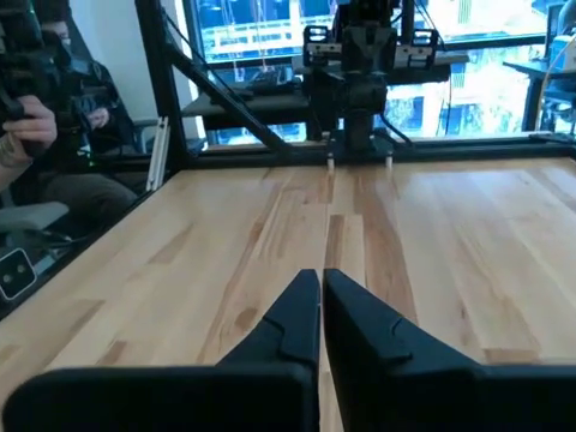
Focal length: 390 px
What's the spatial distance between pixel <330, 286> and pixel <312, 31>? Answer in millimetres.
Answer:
My estimate is 541 mm.
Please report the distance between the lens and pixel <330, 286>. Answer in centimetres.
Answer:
That's 9.2 cm.
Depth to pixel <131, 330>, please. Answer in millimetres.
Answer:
The depth is 361 mm.
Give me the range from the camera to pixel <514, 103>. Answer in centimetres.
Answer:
The camera is 303.8 cm from pixel <514, 103>.
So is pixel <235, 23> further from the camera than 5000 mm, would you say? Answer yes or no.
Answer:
no
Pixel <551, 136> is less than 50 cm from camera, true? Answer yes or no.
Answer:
no
